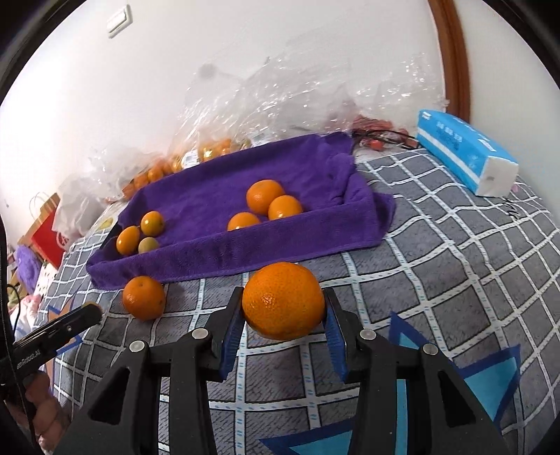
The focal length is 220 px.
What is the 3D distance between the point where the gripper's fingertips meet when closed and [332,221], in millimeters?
69

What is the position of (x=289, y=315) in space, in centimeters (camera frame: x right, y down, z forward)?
(0.2, 3.5, 9.3)

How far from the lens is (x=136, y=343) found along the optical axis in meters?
0.063

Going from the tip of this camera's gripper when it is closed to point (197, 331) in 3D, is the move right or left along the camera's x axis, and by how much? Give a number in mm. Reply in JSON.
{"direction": "left", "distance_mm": 36}

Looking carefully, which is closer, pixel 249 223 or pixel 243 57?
pixel 249 223

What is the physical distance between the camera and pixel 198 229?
0.238m

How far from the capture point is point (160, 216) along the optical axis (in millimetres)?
247

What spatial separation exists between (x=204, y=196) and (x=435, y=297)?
306 millimetres

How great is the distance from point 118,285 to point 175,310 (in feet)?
0.336

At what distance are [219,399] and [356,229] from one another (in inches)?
6.13

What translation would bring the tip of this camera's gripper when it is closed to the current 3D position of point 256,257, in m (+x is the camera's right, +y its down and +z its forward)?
(-0.024, -0.021, 0.045)

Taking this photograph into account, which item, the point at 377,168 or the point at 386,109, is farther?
the point at 386,109

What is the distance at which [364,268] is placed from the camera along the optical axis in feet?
0.503

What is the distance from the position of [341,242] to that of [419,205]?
10.5cm

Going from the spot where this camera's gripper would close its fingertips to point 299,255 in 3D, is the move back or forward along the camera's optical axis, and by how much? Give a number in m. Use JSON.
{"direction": "forward", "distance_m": 0.043}

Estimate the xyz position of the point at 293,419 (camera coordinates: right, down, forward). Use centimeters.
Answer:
(0.5, 9.7, 8.6)

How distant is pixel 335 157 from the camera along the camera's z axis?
215mm

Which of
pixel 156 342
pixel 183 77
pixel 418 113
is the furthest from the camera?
pixel 183 77

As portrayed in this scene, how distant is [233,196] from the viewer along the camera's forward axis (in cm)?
27.5

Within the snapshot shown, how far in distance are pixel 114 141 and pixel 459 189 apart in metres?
0.777

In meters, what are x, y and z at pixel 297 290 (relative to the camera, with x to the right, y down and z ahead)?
(0.006, 0.024, 0.098)

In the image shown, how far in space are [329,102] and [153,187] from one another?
0.332m

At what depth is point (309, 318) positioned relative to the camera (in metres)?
0.095

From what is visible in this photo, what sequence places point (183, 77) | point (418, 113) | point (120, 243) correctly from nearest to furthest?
point (120, 243) < point (418, 113) < point (183, 77)

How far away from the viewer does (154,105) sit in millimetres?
392

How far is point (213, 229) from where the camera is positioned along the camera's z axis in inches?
9.10

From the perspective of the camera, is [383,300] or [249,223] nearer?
[383,300]
